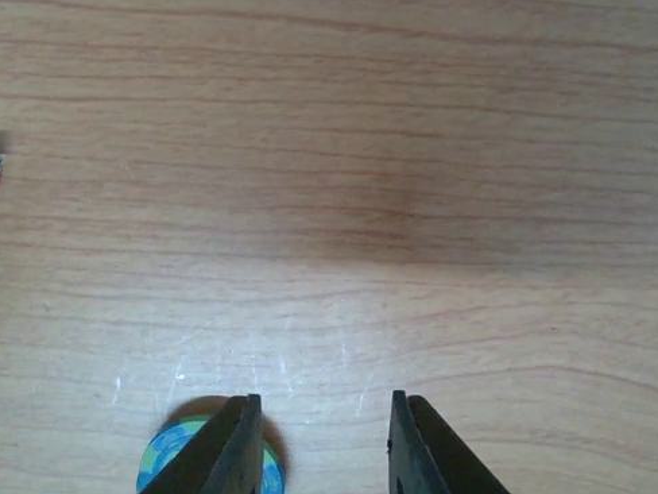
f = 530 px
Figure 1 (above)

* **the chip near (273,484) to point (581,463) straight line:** 8.1 centimetres
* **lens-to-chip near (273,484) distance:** 14.3 centimetres
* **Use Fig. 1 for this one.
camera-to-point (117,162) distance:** 12.7 centimetres
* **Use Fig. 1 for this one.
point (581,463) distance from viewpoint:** 13.9 centimetres
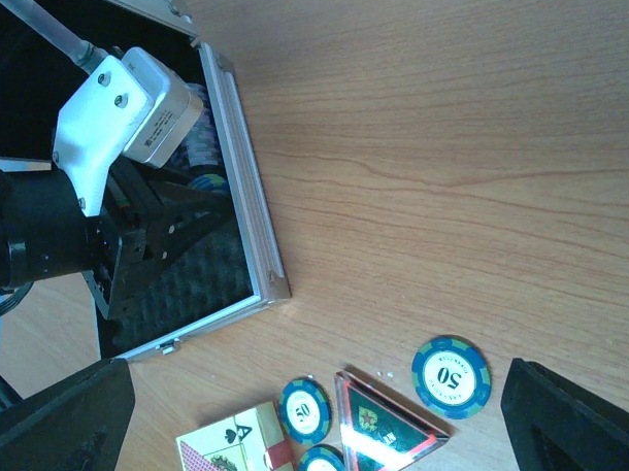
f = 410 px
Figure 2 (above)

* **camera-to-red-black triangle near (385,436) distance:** 21.9 centimetres
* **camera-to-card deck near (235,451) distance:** 26.0 centimetres
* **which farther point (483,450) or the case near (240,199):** the case near (240,199)
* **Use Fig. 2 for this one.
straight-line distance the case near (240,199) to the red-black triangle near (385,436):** 16.8 centimetres
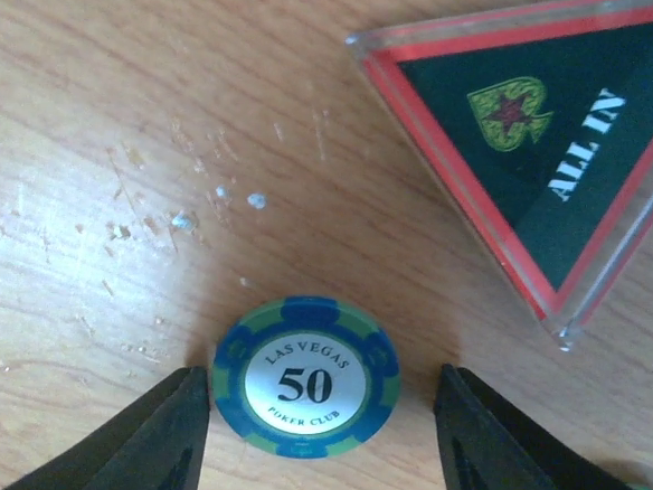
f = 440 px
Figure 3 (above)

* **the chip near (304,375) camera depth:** 9.2 centimetres
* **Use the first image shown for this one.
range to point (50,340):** 14.2 centimetres
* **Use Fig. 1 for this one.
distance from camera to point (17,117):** 12.6 centimetres
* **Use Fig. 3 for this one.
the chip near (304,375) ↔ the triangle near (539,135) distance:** 6.4 centimetres
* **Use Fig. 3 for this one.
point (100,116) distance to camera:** 7.7 centimetres
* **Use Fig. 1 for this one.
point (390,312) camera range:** 13.2 centimetres
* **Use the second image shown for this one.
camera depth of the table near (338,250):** 25.2 centimetres
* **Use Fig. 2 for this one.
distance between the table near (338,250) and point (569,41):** 15.8 centimetres
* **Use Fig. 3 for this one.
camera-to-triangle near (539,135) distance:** 7.4 centimetres
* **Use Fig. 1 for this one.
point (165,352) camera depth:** 14.0 centimetres
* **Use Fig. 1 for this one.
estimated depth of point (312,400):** 14.1 centimetres
